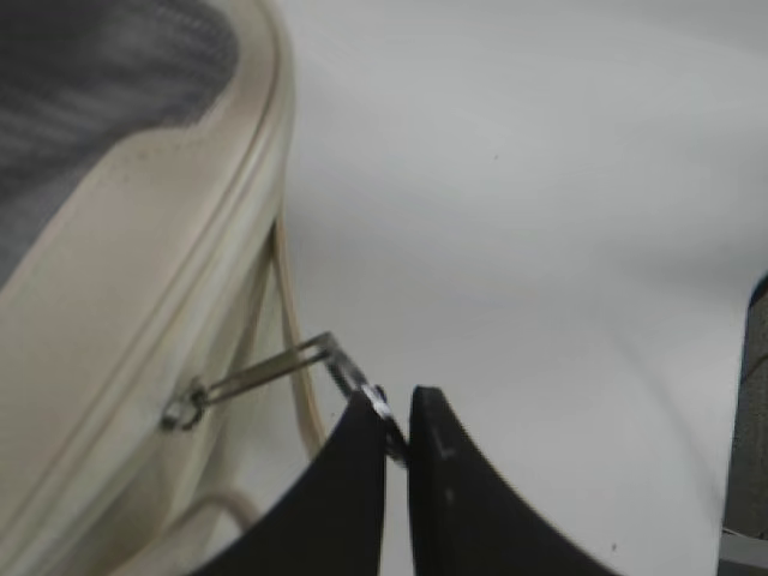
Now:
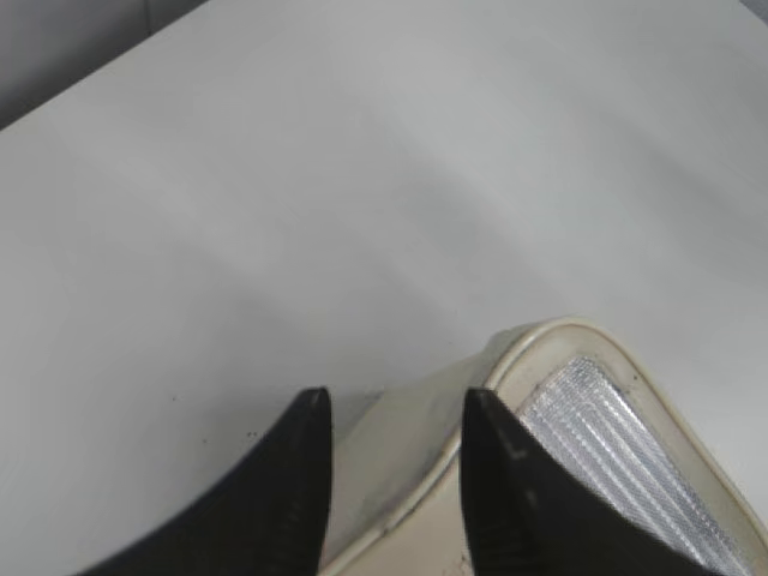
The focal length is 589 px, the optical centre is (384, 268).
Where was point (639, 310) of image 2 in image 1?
[370, 55]
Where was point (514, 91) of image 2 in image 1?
out of view
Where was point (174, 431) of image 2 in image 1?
out of view
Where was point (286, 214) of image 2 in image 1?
out of view
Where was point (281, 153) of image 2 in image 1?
out of view
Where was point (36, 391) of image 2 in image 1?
out of view
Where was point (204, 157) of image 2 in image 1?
out of view
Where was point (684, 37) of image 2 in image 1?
out of view
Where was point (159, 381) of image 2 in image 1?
out of view
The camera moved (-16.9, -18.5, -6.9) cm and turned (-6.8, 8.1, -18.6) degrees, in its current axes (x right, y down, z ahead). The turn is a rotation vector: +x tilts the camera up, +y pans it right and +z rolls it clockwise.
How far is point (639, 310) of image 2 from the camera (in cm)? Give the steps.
In image 1: (370, 55)
Lens distortion: small
Corrected for the turn = (370, 55) rotated by (6.8, -8.1, 18.6) degrees = (369, -35)
Parallax in y = -35 - 310 = -345 px
Pixels from centre = -35 - 268 = -303 px
Depth = (focal length · move down - pixels from centre · move ahead) / parallax = (589 · (-18.5) - (-303) · (-6.9)) / (-345) = (-10896.5 - 2090.7) / (-345) = -12987.2 / (-345) = 37.6 cm
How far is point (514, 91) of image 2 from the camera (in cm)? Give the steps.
In image 1: out of view, so can't triangulate
Depth by eye ≈ 41.0 cm
